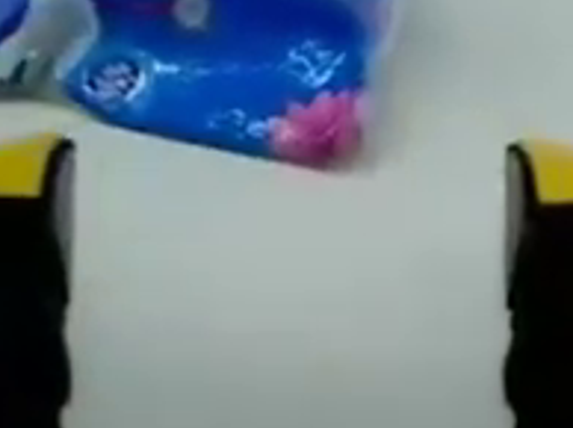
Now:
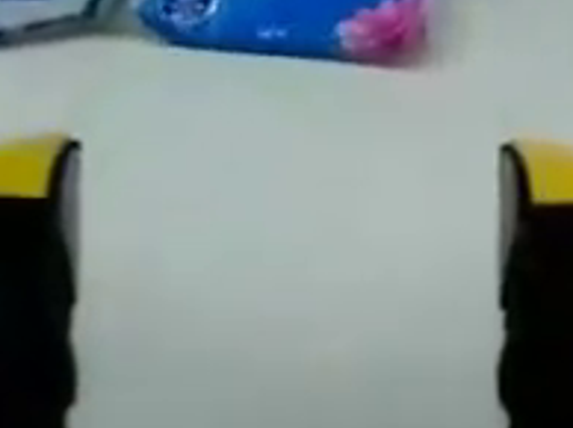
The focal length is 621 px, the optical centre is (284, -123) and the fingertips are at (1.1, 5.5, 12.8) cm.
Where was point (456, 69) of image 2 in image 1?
[394, 168]
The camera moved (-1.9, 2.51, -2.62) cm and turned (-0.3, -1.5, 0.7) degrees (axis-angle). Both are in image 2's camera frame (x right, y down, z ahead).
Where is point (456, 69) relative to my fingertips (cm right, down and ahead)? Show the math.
In image 1: (394, 168)
Lens distortion: too large to triangulate
Estimated depth ≈ 19.4 cm
Right of the camera ≈ 5.7 cm
Down from the camera ≈ 6.4 cm
From the fingertips = (right, down, depth) - fingertips = (5.7, 6.4, 19.4) - (1.1, 5.5, 12.8) = (4.6, 0.9, 6.6) cm
Between the fingers? no
